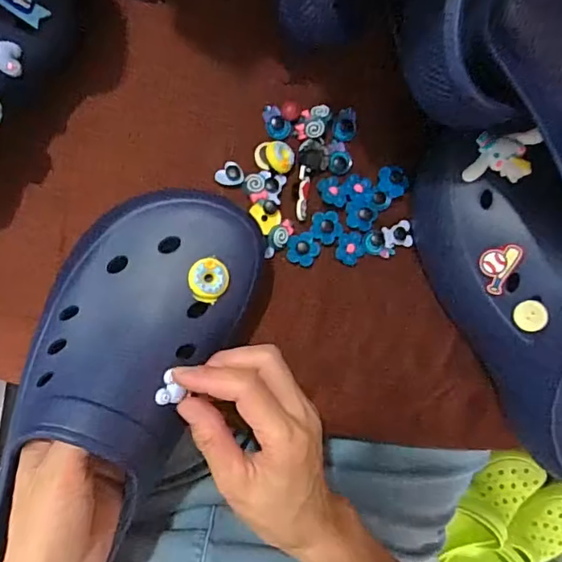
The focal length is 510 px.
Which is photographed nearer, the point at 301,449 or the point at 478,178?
the point at 301,449

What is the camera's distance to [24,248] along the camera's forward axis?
0.370 metres

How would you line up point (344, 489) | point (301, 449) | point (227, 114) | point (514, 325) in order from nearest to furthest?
point (301, 449), point (514, 325), point (227, 114), point (344, 489)

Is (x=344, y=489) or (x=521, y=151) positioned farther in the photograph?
(x=344, y=489)

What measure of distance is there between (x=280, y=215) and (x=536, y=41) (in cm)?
19.3

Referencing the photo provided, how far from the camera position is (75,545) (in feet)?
0.877

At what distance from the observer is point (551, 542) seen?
0.923m

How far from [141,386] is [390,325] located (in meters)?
0.199

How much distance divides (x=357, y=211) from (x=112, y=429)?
0.230 meters

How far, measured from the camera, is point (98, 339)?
30.1 cm

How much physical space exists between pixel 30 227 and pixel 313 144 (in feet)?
0.705

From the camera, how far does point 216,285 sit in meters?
0.307

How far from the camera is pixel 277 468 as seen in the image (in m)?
0.281

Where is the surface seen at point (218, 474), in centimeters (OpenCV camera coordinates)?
(-3.5, 10.9, 29.0)

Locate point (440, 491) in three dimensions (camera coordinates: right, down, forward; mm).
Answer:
(158, 208, 507)

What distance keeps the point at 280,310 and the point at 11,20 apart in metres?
0.254

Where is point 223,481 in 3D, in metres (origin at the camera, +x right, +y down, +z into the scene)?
(-0.032, 0.113, 0.290)

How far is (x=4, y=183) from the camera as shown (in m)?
0.353

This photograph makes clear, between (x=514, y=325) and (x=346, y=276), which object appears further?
(x=346, y=276)

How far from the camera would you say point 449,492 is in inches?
20.09

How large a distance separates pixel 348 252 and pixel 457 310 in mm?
94

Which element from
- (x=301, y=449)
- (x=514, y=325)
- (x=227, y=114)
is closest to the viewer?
(x=301, y=449)

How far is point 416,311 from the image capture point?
39.9 centimetres
